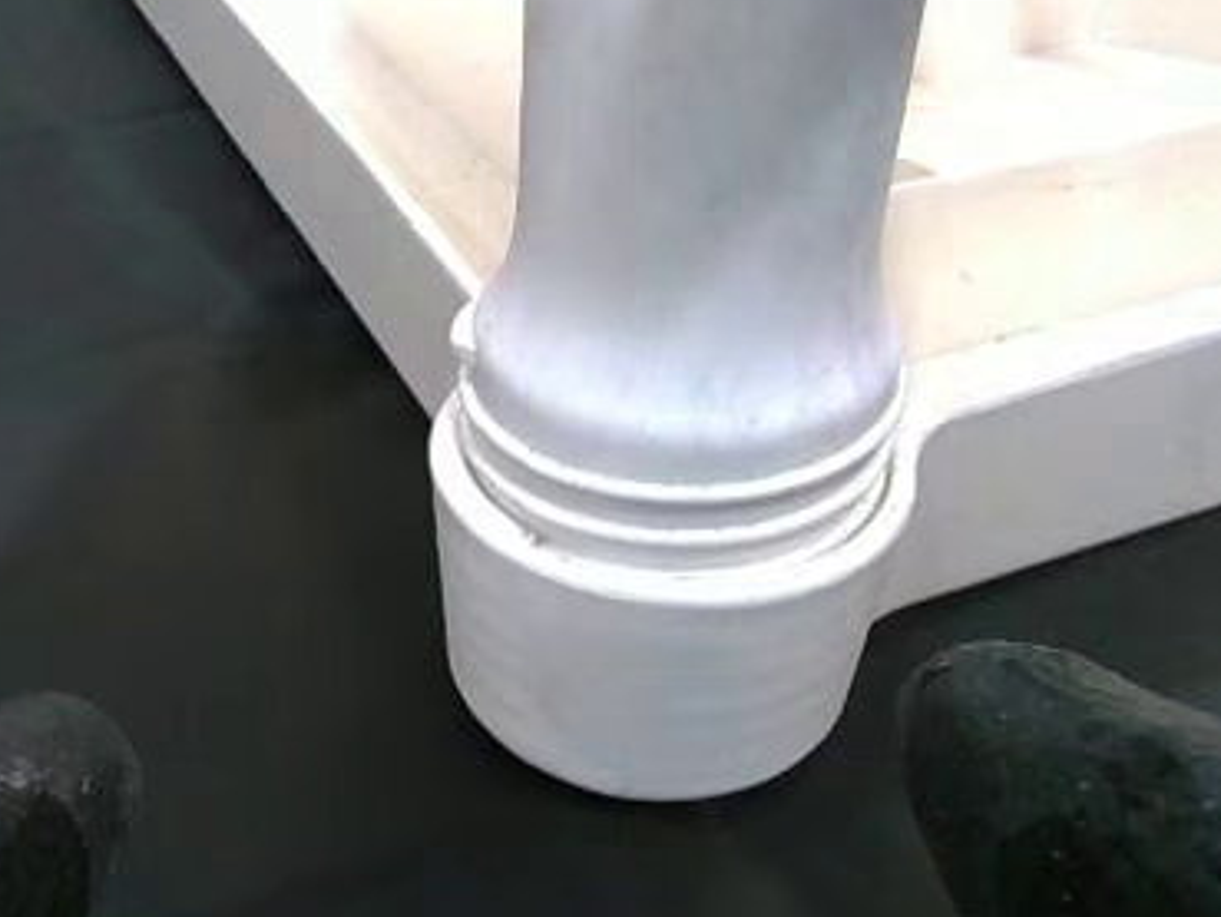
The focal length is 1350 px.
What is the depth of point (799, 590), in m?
0.154
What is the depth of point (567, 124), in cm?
14.0
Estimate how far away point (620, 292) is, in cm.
14.6
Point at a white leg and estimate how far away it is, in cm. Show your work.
Pixel: (670, 451)
Edge pixels: (499, 271), (882, 299)
Apparent span = √((882 − 499)² + (299 − 271)²) = 384 px
Physical span ≈ 4.4 cm
Distance from the camera = focal length × physical span / apparent span = 1350 × 4.4 / 384 = 15.5 cm
